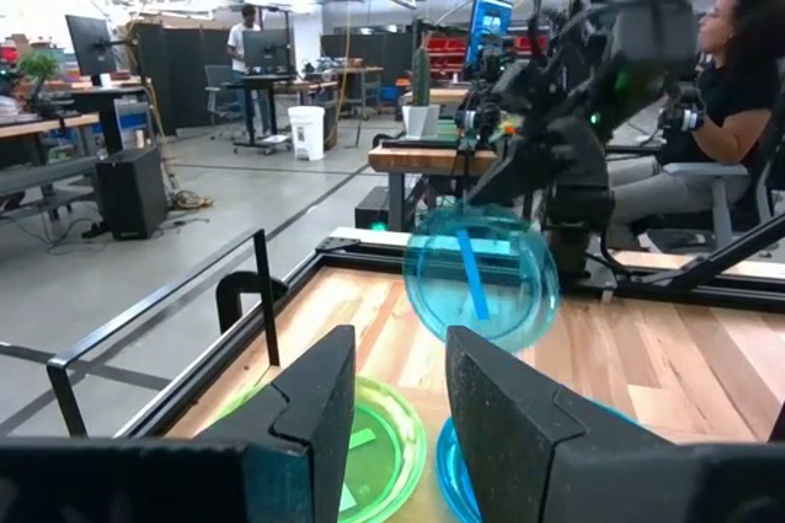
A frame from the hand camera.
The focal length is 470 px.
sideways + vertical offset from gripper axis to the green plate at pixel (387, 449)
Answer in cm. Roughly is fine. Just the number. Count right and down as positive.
1, 19
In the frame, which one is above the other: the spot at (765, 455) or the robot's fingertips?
the robot's fingertips
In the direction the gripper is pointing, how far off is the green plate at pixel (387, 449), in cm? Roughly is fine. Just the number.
18
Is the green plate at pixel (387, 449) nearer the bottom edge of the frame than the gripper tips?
yes
